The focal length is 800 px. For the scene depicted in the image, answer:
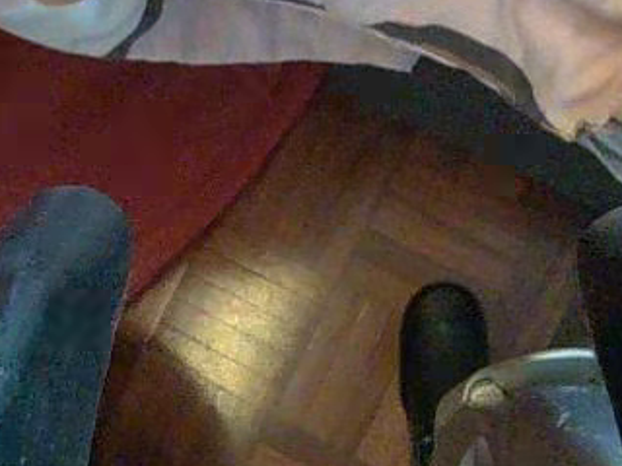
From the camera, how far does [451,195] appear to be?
0.650 m

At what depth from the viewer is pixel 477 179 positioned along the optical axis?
64.8 centimetres

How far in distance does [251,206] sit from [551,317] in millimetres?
265

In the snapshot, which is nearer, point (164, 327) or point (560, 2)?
point (560, 2)

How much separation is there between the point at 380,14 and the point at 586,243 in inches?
7.22

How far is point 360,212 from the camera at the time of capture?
656 mm

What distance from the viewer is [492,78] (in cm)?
27.2

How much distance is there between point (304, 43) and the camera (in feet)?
1.113

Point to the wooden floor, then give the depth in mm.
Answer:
[278, 352], 659 mm

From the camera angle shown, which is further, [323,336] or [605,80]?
[323,336]

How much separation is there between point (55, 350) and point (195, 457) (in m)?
0.621

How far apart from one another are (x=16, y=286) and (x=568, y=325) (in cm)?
62.1

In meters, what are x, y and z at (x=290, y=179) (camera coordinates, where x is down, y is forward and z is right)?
(-0.046, 0.659, -0.019)

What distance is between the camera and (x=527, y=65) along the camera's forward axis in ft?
0.831

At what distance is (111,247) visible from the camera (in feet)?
0.298

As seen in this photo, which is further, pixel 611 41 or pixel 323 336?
pixel 323 336

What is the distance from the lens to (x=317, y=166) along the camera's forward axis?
25.88 inches

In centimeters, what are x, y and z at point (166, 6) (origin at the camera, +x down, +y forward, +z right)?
(-8.8, 29.5, -5.7)
